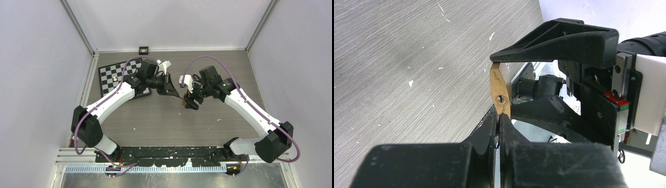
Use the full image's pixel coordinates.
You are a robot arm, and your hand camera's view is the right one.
gripper approach distance the padlock near column 500, row 92 - 3 cm.
